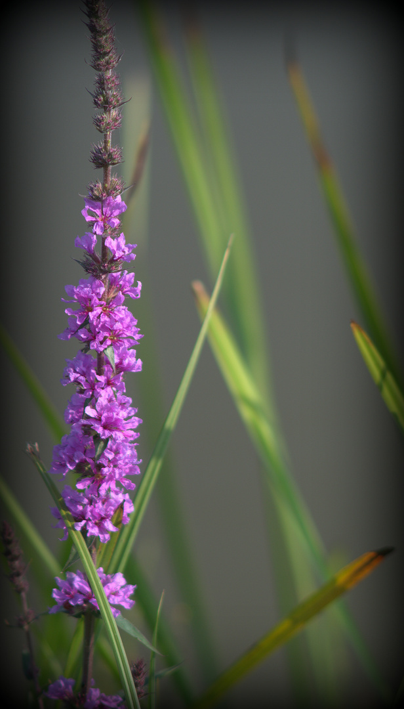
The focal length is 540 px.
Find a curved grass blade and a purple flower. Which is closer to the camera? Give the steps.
Curved grass blade: at (275, 463), depth ≈ 26.4 cm
Purple flower: at (84, 596), depth ≈ 17.9 cm
Depths: 17.9 < 26.4
Closer: purple flower
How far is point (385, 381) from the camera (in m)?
0.222
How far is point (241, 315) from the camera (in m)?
0.291
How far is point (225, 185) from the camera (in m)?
0.286
